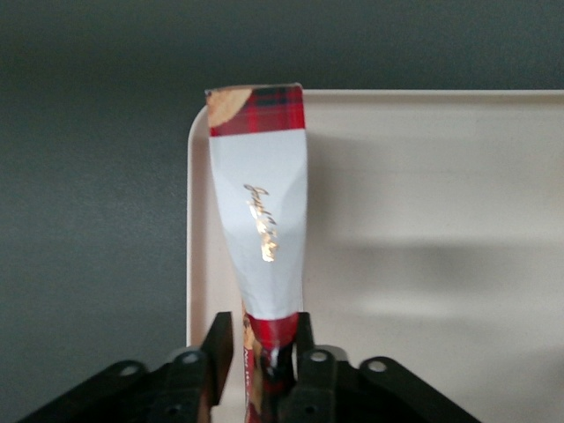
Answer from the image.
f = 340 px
Looking at the red cookie box at (x=261, y=231) and the spot at (x=436, y=216), the one further back is the spot at (x=436, y=216).
From the red cookie box at (x=261, y=231) to the spot at (x=174, y=230) it is 5 inches.
As the crow flies, the spot at (x=476, y=307) to the spot at (x=152, y=212) is 9 inches.
The spot at (x=23, y=85) is at a depth of 9 inches.
Measured in 3D, the distance from the spot at (x=23, y=85) to the spot at (x=506, y=109) is 12 inches.
In camera coordinates, the spot at (x=476, y=307) has a depth of 8 inches.
